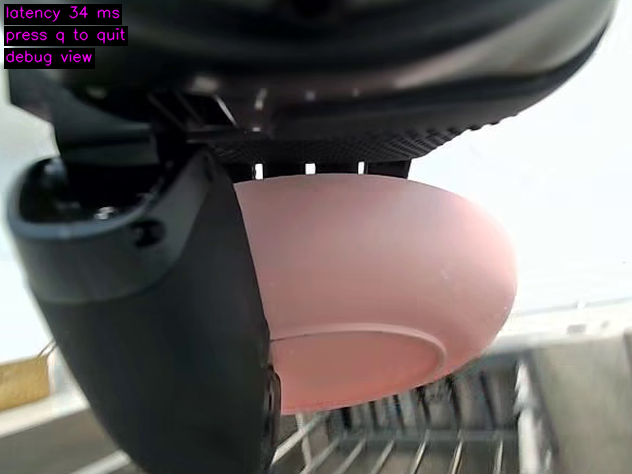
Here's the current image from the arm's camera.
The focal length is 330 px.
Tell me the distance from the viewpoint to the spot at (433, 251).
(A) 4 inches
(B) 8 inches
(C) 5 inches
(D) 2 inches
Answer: A
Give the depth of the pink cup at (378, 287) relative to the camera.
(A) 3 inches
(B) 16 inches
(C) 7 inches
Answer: A
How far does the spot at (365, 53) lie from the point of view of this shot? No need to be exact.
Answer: 2 inches
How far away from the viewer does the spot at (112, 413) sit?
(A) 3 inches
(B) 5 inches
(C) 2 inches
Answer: C
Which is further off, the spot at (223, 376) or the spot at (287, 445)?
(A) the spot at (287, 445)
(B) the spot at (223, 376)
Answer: A
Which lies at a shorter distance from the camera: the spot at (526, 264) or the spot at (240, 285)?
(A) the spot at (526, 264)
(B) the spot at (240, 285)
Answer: B
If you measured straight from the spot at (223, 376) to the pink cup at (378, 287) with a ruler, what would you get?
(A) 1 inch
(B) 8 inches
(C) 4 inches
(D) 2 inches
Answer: D
